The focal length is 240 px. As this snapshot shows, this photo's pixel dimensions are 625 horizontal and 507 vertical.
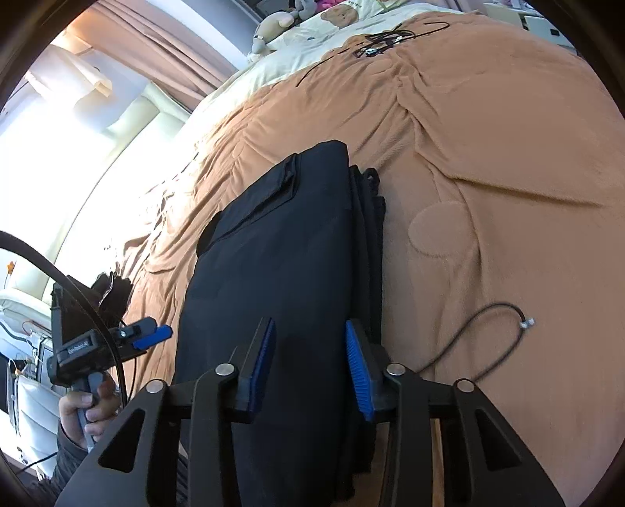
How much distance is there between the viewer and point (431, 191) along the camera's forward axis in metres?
0.20

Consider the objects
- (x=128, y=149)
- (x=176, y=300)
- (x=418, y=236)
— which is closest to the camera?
(x=418, y=236)

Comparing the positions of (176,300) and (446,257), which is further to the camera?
(176,300)

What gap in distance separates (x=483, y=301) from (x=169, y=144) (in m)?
1.79

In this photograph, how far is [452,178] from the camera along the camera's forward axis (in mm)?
186

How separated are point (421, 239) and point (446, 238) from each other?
0.070ft

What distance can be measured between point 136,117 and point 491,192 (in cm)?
187.8

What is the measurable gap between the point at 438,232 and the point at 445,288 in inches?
1.86

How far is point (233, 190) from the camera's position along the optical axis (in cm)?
45.8

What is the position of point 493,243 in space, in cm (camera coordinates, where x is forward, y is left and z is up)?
(14.3, -12.9, 1.6)

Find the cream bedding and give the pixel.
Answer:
(312, 35)

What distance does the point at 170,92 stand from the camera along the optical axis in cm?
106.2

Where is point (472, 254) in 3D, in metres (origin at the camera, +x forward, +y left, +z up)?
(0.150, -0.113, 0.008)

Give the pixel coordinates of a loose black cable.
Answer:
[466, 323]

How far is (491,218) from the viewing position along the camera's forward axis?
149 millimetres

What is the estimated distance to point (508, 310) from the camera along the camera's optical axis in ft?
0.40

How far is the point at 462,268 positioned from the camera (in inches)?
5.96

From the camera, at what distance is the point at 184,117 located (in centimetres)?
122.4

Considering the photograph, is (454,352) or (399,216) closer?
(454,352)
